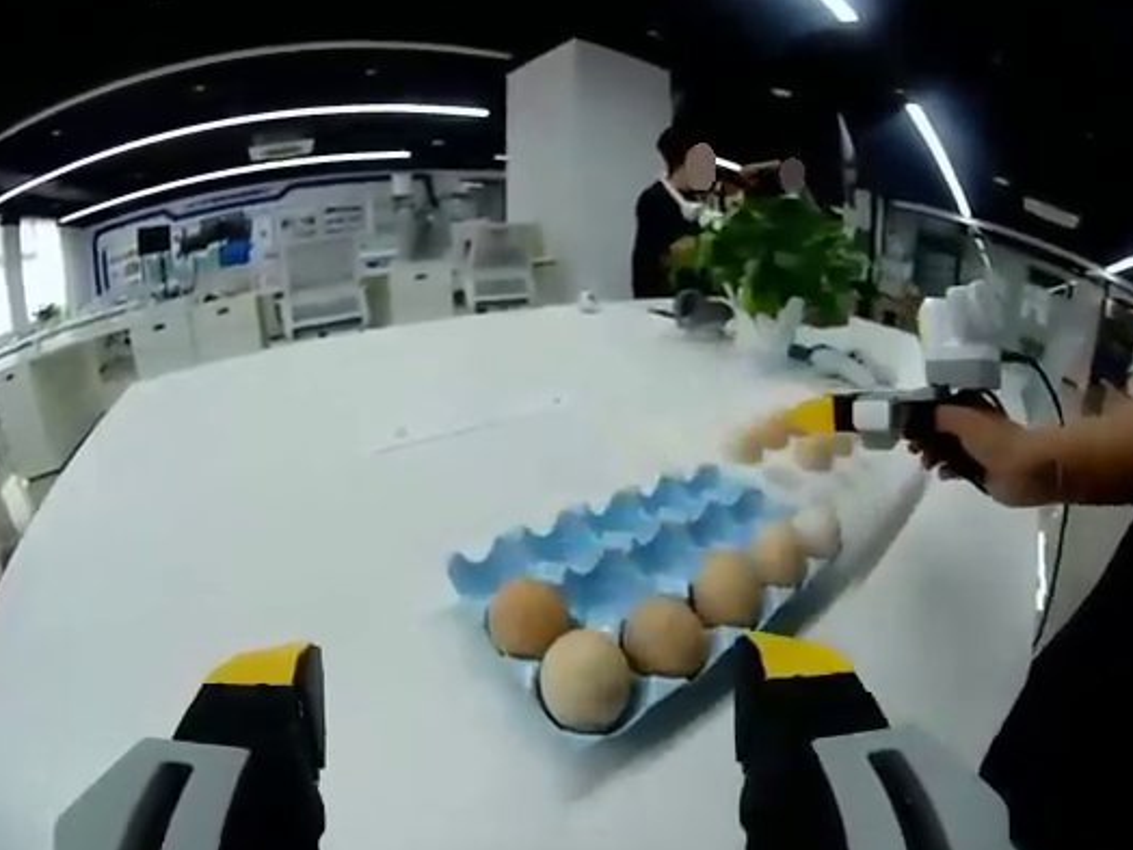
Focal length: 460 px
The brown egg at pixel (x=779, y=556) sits 23cm from the camera.
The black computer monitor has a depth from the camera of 362cm.
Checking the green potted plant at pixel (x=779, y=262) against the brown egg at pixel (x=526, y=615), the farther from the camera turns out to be the green potted plant.
